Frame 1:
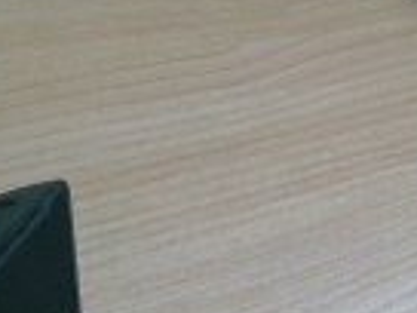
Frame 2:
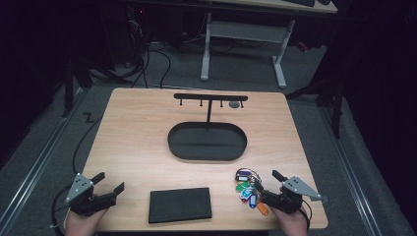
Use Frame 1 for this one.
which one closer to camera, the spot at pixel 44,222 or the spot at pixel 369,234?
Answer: spot at pixel 44,222
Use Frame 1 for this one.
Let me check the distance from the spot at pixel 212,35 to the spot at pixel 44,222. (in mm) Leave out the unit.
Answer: 171
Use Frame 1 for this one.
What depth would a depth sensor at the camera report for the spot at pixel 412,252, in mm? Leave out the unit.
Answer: 175
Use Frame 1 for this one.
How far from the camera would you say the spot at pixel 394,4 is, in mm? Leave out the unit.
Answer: 276
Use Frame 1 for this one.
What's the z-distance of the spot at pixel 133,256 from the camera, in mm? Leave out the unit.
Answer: 170
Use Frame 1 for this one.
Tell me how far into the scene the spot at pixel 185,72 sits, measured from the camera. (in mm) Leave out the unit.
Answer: 231
